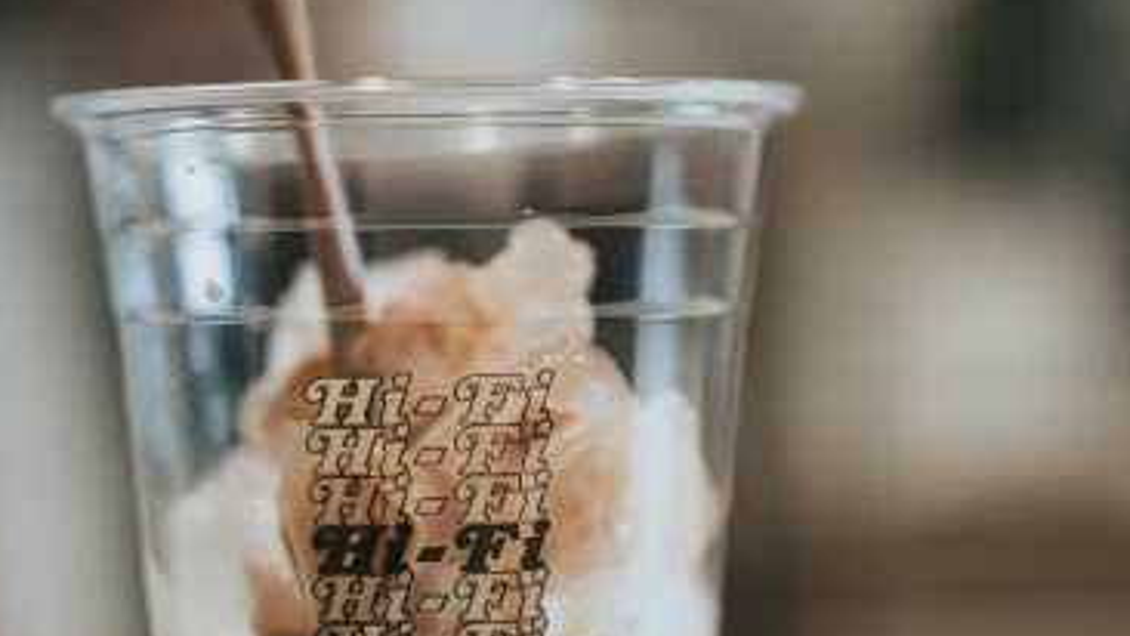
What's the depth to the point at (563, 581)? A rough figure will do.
Around 52 centimeters.

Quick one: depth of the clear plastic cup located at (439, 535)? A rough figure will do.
Around 52 centimeters.

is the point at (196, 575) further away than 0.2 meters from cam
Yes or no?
Yes.

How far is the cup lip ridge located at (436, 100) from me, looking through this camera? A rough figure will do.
Around 52 centimeters.

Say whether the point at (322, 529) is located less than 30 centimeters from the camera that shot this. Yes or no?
No.

